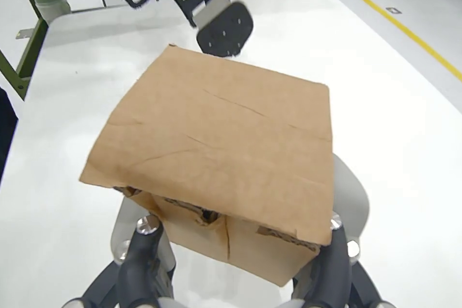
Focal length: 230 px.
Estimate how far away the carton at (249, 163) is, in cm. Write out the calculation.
Real size: about 8.3 cm
Endpoints: (115, 108), (332, 198)
Size in pixels = sqrt((332 - 115)^2 + (198 - 108)^2) = 235 px
Distance = focal length * real size / size in pixels = 230 * 8.3 / 235 = 8.1 cm
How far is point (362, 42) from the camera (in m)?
0.398
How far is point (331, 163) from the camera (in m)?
0.081
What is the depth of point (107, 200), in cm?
23.8
